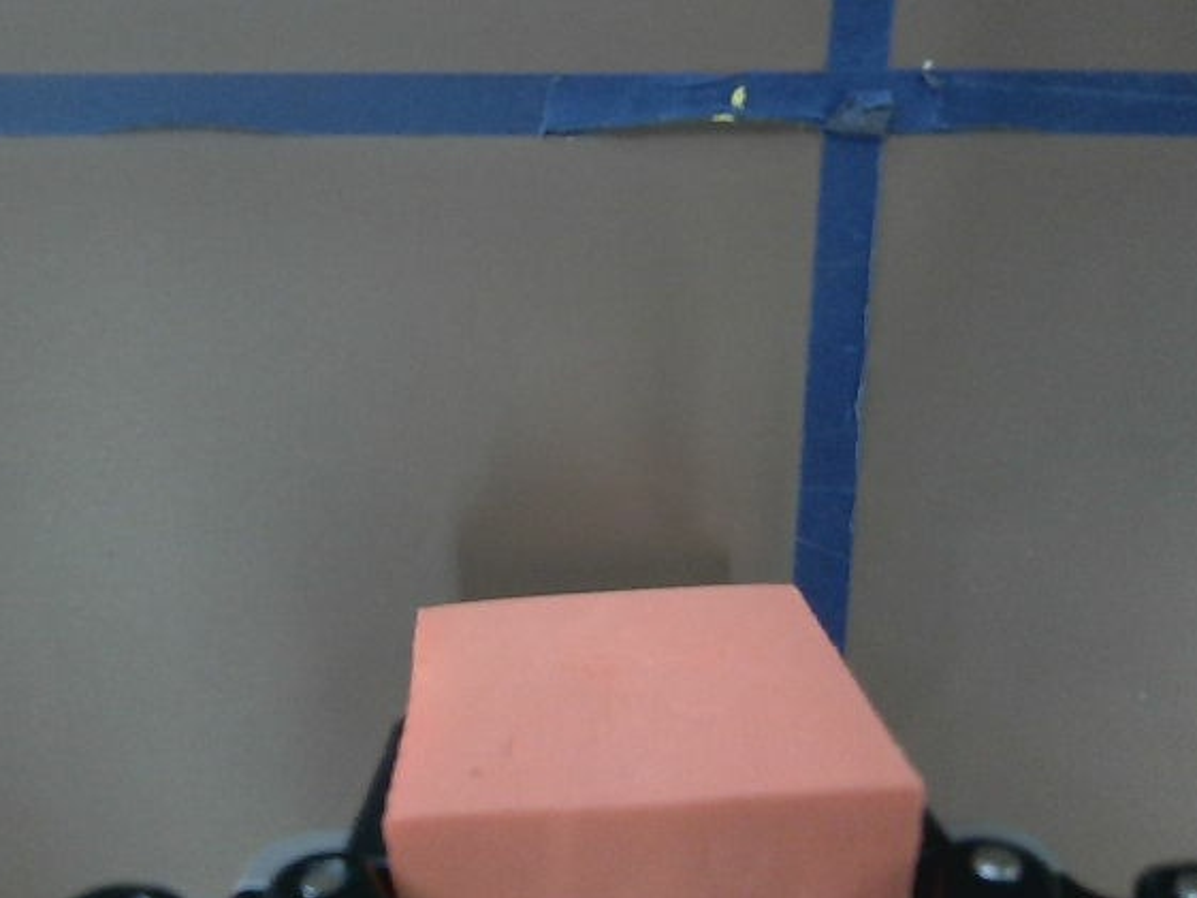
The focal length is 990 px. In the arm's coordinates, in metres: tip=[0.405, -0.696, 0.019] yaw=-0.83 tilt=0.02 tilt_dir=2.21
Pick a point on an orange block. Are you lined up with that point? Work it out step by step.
Orange block: pixel (658, 754)
Spot straight below the gripper: (620, 723)
Offset right in the picture ≈ 0.003 m
Offset up in the picture ≈ 0.021 m (measured in the arm's xy plane; from this camera angle, the point appears below the landing spot)
Picture right, in the arm's axes = (cos(yaw), sin(yaw)) = (cos(-0.83), sin(-0.83)) = (0.675, -0.738)
Picture up, in the arm's axes = (-sin(yaw), cos(yaw)) = (0.738, 0.675)
Move = offset right × picture right + offset up × picture up = 0.003 × (0.675, -0.738) + 0.021 × (0.738, 0.675) = (0.018, 0.012) m
Target = tip + move = (0.405, -0.696) + (0.018, 0.012) = (0.423, -0.684) m
Length of the move = √(0.018² + 0.012²) = 0.022 m
Lined up (within 0.02 m)? 0.022 ≥ 0.02, so no
